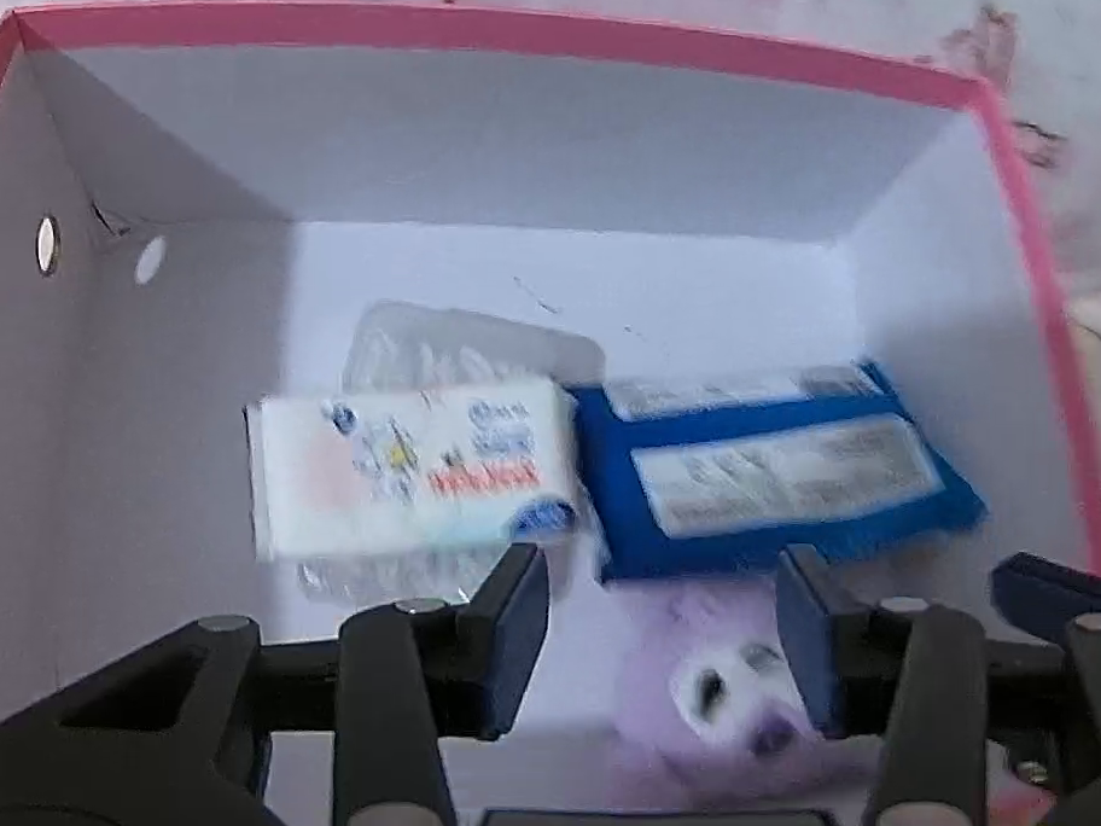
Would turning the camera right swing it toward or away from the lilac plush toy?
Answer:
toward
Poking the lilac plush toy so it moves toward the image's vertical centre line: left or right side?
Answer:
right
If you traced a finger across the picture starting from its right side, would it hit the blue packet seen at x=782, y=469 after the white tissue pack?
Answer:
no
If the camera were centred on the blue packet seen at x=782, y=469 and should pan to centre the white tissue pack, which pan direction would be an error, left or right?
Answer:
right
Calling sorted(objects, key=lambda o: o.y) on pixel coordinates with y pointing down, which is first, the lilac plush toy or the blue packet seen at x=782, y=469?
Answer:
the blue packet
